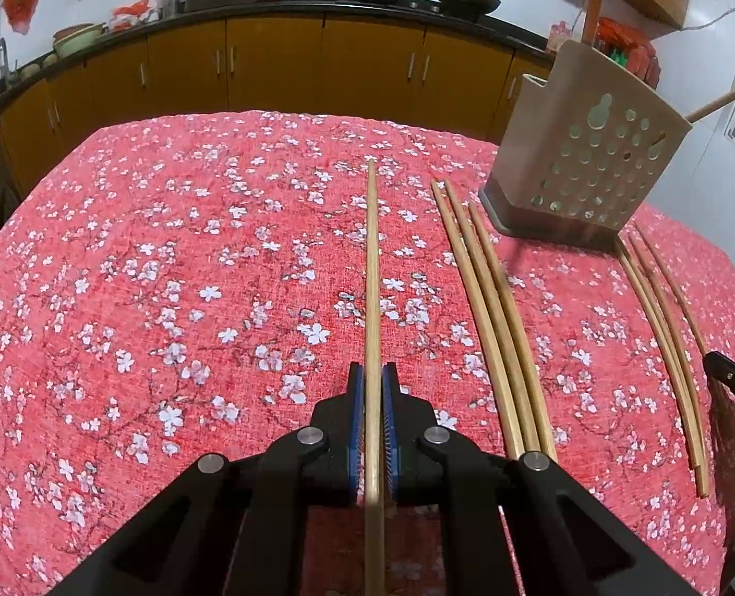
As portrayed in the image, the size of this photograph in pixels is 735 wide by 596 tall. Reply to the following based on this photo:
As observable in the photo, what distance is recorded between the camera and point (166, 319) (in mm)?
131

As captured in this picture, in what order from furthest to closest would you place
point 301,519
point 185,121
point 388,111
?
point 388,111 > point 185,121 > point 301,519

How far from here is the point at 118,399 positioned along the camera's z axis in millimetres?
103

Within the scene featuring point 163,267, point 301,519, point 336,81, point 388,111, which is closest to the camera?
point 301,519

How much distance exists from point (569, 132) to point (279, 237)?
18.2cm

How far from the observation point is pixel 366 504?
95 mm

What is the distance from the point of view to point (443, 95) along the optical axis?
1.092 meters

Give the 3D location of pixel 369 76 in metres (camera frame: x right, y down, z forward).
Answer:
(0.005, -0.853, 1.027)

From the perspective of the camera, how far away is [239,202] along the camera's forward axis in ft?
0.624

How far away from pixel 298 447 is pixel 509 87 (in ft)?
4.807

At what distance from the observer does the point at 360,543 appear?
89 millimetres

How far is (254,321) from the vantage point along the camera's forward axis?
13.9 centimetres

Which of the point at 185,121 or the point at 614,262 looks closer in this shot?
the point at 614,262

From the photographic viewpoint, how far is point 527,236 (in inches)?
8.25

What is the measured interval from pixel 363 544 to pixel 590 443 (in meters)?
0.116

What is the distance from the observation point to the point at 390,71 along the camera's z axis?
1010 mm

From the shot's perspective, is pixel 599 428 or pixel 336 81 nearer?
pixel 599 428

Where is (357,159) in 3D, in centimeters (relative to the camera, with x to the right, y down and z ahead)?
(-0.8, -11.1, 24.2)

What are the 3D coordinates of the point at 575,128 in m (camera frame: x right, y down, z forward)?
(0.121, -0.098, 0.139)

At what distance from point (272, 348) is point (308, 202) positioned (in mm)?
105

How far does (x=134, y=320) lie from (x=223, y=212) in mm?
88

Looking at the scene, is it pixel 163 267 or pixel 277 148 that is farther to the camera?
pixel 277 148

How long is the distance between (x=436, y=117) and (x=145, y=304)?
1350 millimetres
